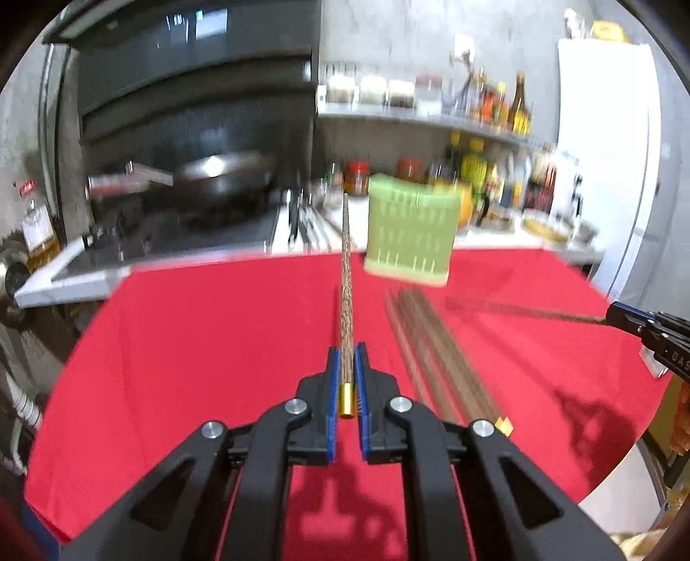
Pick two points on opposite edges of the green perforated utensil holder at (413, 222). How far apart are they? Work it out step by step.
Physical size ~ 13.1 cm
Opposite edges: (368, 223), (454, 238)
Size in pixels = sqrt((454 - 368)**2 + (238 - 223)**2) = 87 px
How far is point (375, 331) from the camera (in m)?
0.312
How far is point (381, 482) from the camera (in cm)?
16.6
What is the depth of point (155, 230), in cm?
59.3
